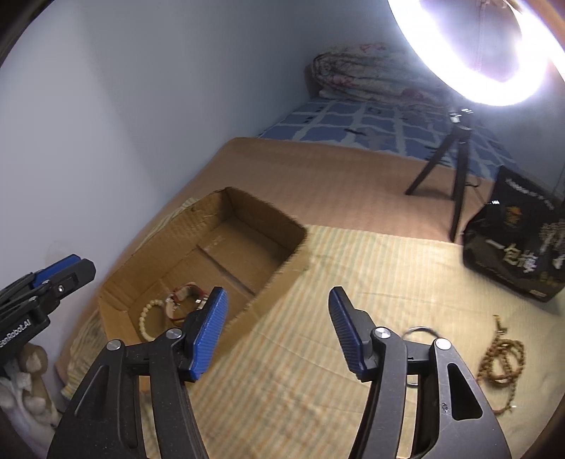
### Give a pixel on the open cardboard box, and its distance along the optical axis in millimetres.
x=283, y=268, 207 mm

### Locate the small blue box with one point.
no small blue box visible

